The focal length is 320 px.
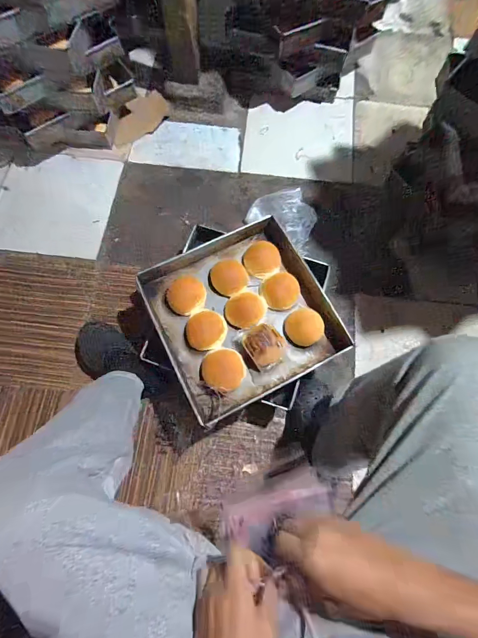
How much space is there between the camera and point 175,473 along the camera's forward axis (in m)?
0.87

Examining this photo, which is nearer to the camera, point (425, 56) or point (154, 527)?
point (154, 527)

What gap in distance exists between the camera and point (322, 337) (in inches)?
32.35

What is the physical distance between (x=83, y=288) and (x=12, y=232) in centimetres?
42.7

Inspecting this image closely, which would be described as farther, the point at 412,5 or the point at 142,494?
the point at 412,5

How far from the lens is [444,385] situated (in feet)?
1.41

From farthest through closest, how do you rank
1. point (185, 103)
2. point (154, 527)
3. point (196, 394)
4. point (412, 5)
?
point (412, 5) > point (185, 103) > point (196, 394) > point (154, 527)

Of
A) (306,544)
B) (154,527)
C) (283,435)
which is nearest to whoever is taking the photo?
(306,544)

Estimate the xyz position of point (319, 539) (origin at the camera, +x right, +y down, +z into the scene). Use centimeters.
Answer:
(9.1, 24.9, 36.5)

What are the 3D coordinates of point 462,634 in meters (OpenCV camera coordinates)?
(0.205, 0.289, 0.297)

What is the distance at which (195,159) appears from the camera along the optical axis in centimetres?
120.8

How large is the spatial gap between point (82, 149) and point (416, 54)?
1420mm

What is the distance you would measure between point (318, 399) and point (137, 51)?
130.1 centimetres

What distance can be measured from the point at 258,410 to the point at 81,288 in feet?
2.25

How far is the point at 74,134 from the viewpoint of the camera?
118.6 cm

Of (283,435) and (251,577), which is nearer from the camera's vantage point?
(251,577)

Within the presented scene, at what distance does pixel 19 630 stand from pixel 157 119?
143.2 centimetres

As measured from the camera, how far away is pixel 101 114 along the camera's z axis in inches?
45.99

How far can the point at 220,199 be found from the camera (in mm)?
1254

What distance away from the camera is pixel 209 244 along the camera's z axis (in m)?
0.89

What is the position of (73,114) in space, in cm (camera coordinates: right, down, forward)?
(-59.0, -72.9, 115.2)

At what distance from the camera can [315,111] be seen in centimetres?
124.6

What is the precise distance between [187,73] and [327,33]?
506 millimetres
